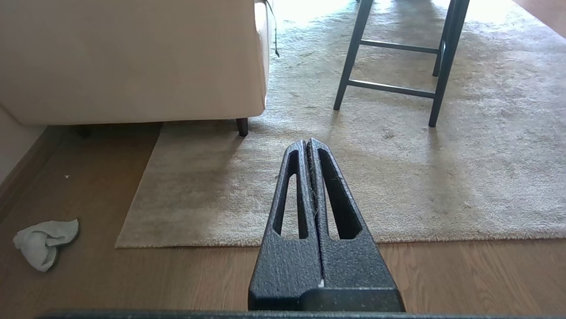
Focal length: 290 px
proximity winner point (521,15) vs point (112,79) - point (112,79)
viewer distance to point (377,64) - 137.6 cm
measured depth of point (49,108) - 91.5 cm
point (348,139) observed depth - 105.8 cm
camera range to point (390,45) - 125.1 cm
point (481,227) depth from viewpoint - 81.3 cm
